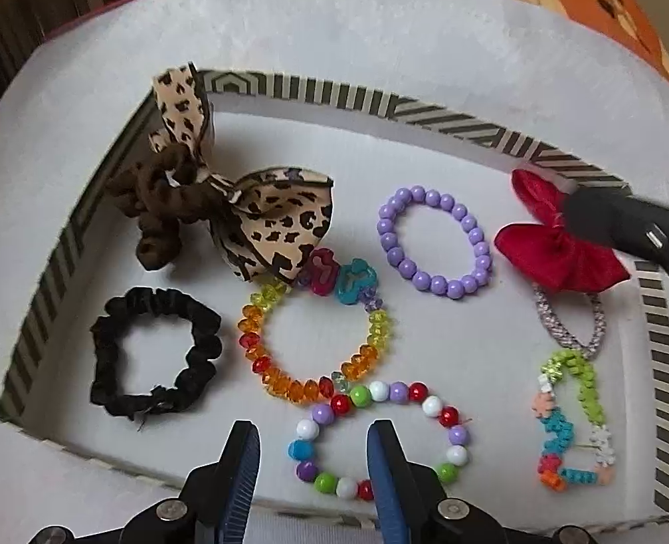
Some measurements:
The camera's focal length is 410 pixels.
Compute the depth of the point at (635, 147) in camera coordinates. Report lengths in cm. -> about 30.2 centimeters
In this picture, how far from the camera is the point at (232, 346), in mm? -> about 181 millimeters
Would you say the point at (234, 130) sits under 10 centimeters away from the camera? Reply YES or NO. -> NO
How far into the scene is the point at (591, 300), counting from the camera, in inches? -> about 8.7 inches
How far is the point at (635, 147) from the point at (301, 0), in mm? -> about 323 millimeters
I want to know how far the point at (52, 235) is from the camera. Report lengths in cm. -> about 19.8 centimeters
